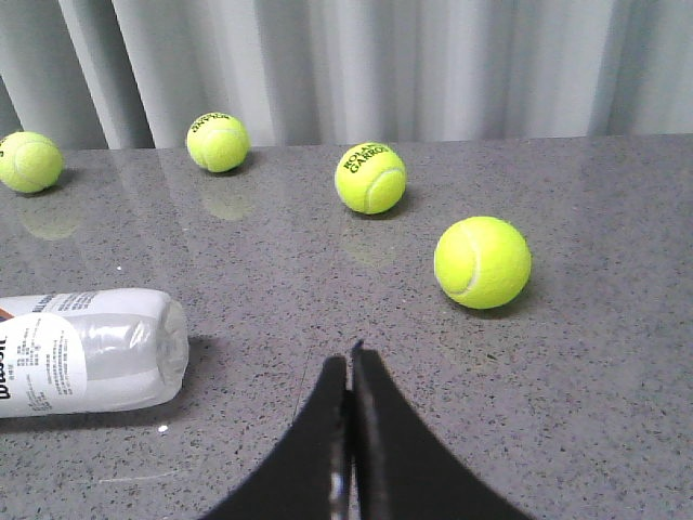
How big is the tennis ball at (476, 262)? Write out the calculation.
Actual size ≈ 6.5 cm
Edge pixels: (434, 262), (531, 262)
Size in the image = 531 − 434 = 97 px
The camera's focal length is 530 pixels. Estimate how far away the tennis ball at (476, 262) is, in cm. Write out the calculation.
Distance from the camera = focal length × actual size ÷ size in the image = 530 × 6.5 ÷ 97 = 35.5 cm
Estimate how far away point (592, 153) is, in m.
0.59
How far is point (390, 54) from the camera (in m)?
0.62
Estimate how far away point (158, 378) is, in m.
0.31
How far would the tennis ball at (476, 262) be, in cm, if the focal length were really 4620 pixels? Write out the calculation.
Distance from the camera = focal length × actual size ÷ size in the image = 4620 × 6.5 ÷ 97 = 309.6 cm
